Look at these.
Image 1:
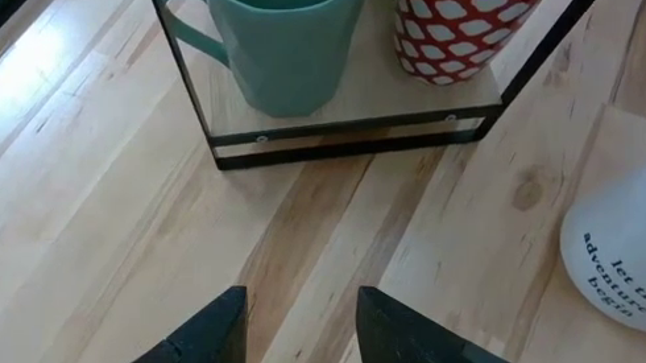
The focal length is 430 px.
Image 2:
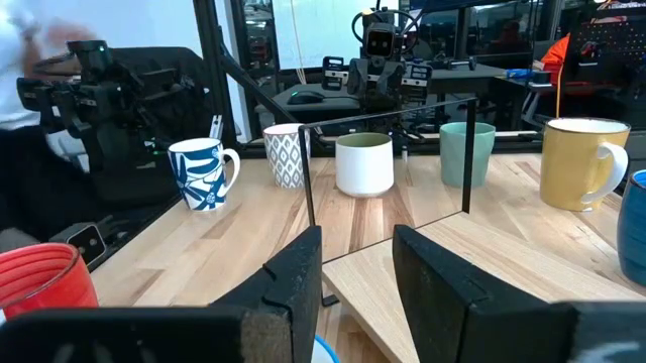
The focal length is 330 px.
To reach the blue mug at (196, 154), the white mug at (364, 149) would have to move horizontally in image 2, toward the left.
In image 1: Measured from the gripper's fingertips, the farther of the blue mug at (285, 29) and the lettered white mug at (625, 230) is the lettered white mug.
